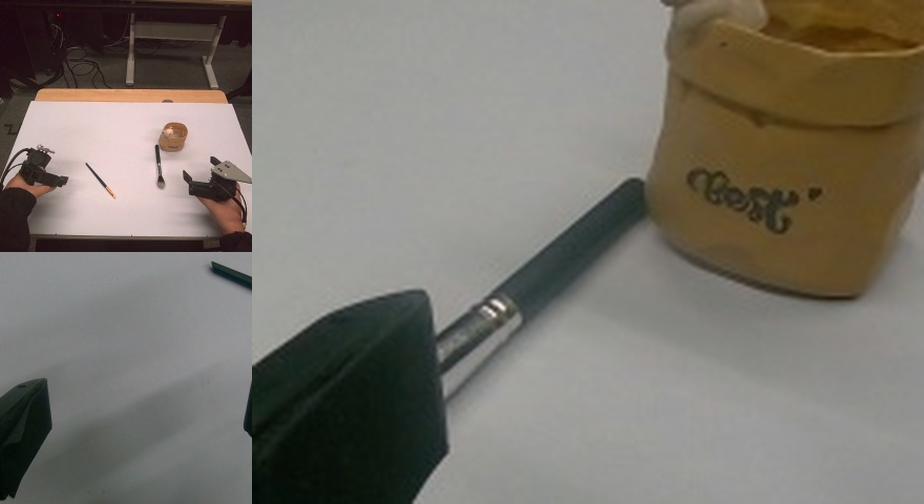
how far apart the spot at pixel (684, 499) and the small tan pot near (803, 139)
Use centimeters. Reply in plain English.
Approximately 9.1 centimetres.
Which is closer to the camera if you compare the spot at pixel (876, 67) and the spot at pixel (912, 4)? Reply in plain English.
The spot at pixel (876, 67) is closer to the camera.
In this picture, how far from the camera is the small tan pot near (803, 139), in centimeters? Reply in plain English.
I'd estimate 17.3 centimetres.
Out of the spot at pixel (605, 84) and the spot at pixel (428, 189), which is closer in? Reply in plain English.
The spot at pixel (428, 189) sits closer.
Depth reading at the spot at pixel (530, 486), in centimeters? Reply in plain English.
It's 16.5 centimetres away.
How far does the camera sit from the spot at pixel (747, 196), in centimeters? Reply in plain English.
Roughly 18.9 centimetres from the viewpoint.
Estimate depth: the spot at pixel (684, 499). Use centimeters. Reply in plain English.
I'd estimate 15.7 centimetres.
